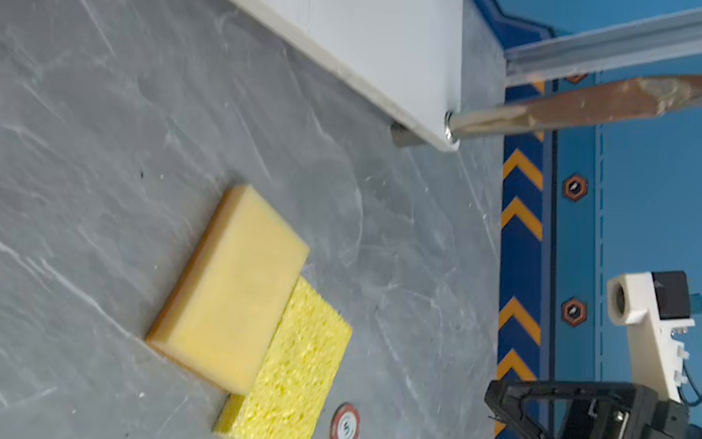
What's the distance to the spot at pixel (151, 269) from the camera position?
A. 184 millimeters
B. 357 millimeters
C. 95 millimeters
B.
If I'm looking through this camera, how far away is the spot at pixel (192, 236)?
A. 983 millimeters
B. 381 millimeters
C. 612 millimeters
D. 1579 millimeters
B.
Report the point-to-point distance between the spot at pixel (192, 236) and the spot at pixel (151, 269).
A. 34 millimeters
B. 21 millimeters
A.
